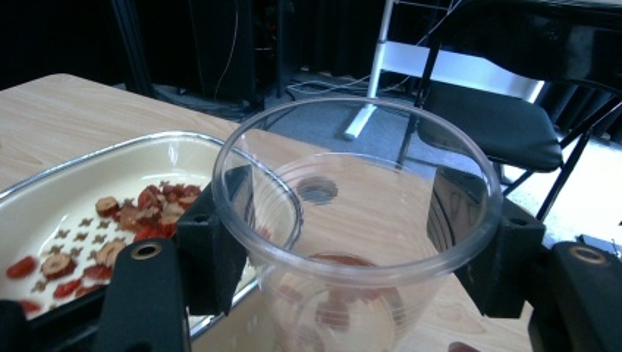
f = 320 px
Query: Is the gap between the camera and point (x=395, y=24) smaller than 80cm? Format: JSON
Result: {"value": false}
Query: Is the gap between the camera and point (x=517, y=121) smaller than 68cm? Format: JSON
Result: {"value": false}
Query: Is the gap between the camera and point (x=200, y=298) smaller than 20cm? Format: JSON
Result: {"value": true}
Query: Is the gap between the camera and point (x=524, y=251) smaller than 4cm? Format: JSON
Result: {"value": false}
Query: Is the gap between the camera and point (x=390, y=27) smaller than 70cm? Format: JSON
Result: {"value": false}
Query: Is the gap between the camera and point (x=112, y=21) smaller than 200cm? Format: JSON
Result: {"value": true}
